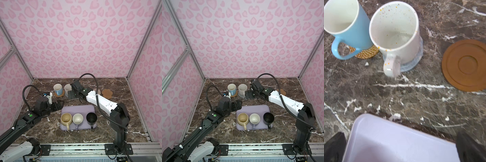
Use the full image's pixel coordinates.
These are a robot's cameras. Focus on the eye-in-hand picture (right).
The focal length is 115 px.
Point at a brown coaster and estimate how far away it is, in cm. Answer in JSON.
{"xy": [470, 65], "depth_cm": 24.9}
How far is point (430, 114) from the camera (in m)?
0.25
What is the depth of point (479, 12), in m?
0.28
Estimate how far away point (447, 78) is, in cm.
25.0
